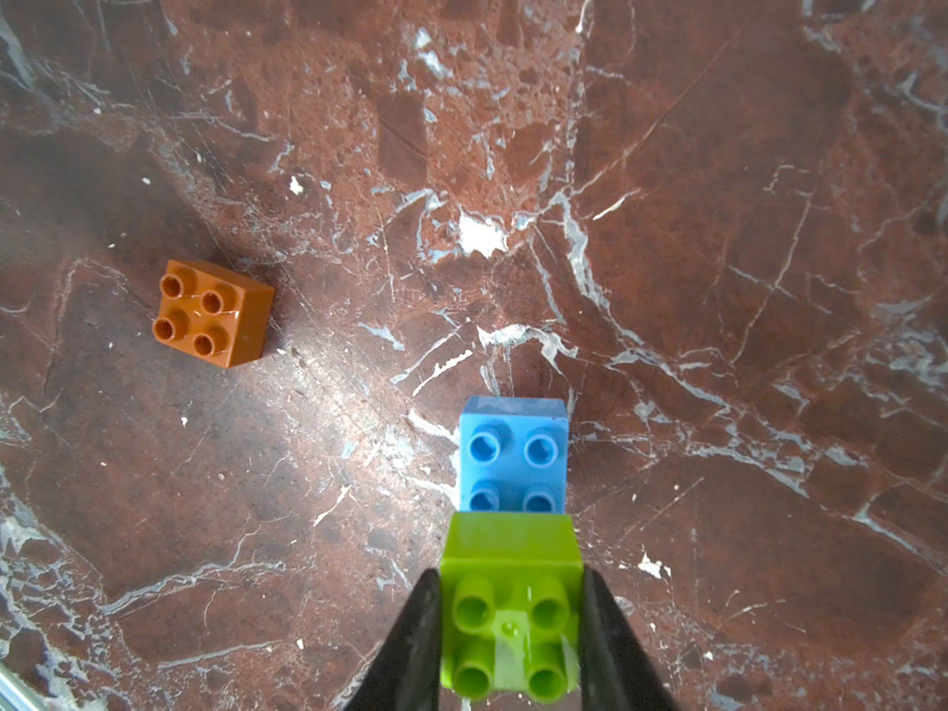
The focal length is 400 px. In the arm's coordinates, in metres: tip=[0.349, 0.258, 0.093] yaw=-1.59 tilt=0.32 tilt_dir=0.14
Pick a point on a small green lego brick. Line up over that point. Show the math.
Small green lego brick: at (510, 566)
Going straight down, the gripper lands at: (509, 586)
Offset right in the image ≈ 0.001 m
Offset up in the image ≈ 0.010 m
Image right, in the arm's axes = (cos(yaw), sin(yaw)) = (cos(-1.59), sin(-1.59)) = (-0.019, -1.000)
Image up, in the arm's axes = (-sin(yaw), cos(yaw)) = (1.000, -0.019)
Move = offset right * image right + offset up * image up = 0.001 * (-0.019, -1.000) + 0.010 * (1.000, -0.019) = (0.010, -0.001) m
Target = tip + move = (0.349, 0.258) + (0.010, -0.001) = (0.359, 0.257) m
Distance to move = sqrt(0.010^2 + (-0.001)^2) = 0.010 m
Already lined up (within 0.02 m)? 0.010 < 0.02, so yes
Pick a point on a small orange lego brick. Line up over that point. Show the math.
Small orange lego brick: at (214, 314)
Going straight down, the gripper lands at: (509, 586)
Offset right in the image ≈ -0.115 m
Offset up in the image ≈ 0.056 m
Image right, in the arm's axes = (cos(yaw), sin(yaw)) = (cos(-1.59), sin(-1.59)) = (-0.019, -1.000)
Image up, in the arm's axes = (-sin(yaw), cos(yaw)) = (1.000, -0.019)
Move = offset right * image right + offset up * image up = -0.115 * (-0.019, -1.000) + 0.056 * (1.000, -0.019) = (0.058, 0.114) m
Target = tip + move = (0.349, 0.258) + (0.058, 0.114) = (0.407, 0.372) m
Distance to move = sqrt(0.058^2 + 0.114^2) = 0.128 m
Already lined up (within 0.02 m)? 0.128 >= 0.02, so no
